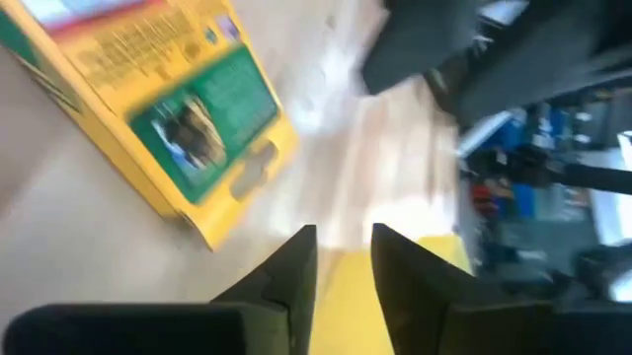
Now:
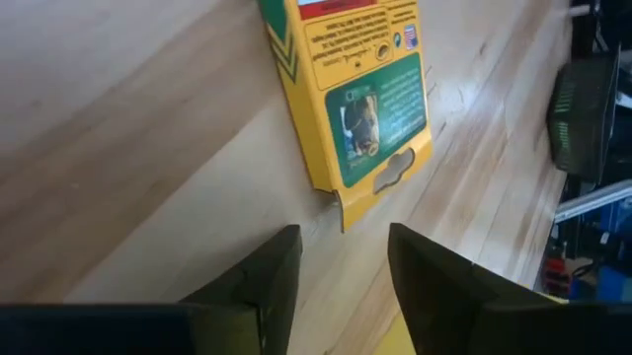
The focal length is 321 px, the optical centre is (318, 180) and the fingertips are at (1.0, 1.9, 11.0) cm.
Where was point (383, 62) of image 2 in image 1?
[197, 61]
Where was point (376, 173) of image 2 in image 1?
[231, 179]
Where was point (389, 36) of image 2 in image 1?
[196, 33]
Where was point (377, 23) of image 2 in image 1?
[173, 22]
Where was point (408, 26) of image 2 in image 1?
[219, 17]
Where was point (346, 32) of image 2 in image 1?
[127, 40]
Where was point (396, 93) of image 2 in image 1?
[227, 88]
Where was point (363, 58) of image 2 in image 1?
[167, 64]
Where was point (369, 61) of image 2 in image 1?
[177, 65]
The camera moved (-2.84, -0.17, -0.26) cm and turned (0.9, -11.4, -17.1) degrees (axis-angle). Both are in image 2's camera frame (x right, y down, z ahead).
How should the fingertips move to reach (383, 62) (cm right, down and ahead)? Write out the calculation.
Match in image 1: (197, 61)
Lens distortion: small
Without the rotation = (197, 61) rotated by (-0.9, 11.4, 17.1) degrees = (302, 52)
Disparity in x = 302 - 383 = -81 px
Pixels from centre = 302 - 318 = -16 px
Depth = (focal length × move right - pixels from centre × move ahead) / disparity = (321 × (-2.84) - (-16) × (-0.26)) / (-81) = (-911.64 - 4.16) / (-81) = -915.8 / (-81) = 11.3 cm
Right of the camera = (x - centre x) × depth / focal length = (383 - 318) × 11.3 / 321 = 2.3 cm
Down from the camera = (y - centre y) × depth / focal length = (62 - 180) × 11.3 / 321 = -4.2 cm
From the fingertips = (right, down, depth) - fingertips = (2.3, -4.2, 11.3) - (1.0, 1.9, 11.0) = (1.3, -6.1, 0.3) cm
Between the fingers? no
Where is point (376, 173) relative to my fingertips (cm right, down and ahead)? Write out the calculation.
Match in image 1: (231, 179)
Lens distortion: small
Without the rotation = (231, 179) rotated by (-0.9, 11.4, 17.1) degrees = (299, 169)
Disparity in x = 299 - 376 = -77 px
Pixels from centre = 299 - 318 = -19 px
Depth = (focal length × move right - pixels from centre × move ahead) / disparity = (321 × (-2.84) - (-19) × (-0.26)) / (-77) = (-911.64 - 4.94) / (-77) = -916.58 / (-77) = 11.9 cm
Right of the camera = (x - centre x) × depth / focal length = (376 - 318) × 11.9 / 321 = 2.2 cm
Down from the camera = (y - centre y) × depth / focal length = (173 - 180) × 11.9 / 321 = -0.3 cm
From the fingertips = (right, down, depth) - fingertips = (2.2, -0.3, 11.9) - (1.0, 1.9, 11.0) = (1.2, -2.2, 0.9) cm
Between the fingers? no
